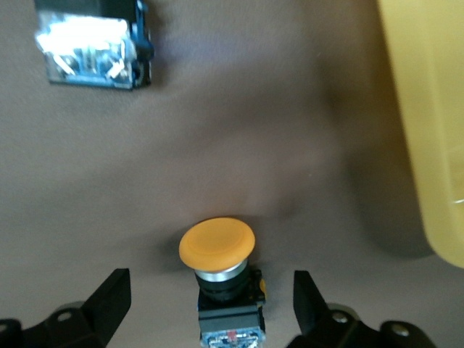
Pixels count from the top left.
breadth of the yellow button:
3.7cm
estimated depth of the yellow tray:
10.2cm
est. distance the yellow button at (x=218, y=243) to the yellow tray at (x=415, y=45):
11.5cm
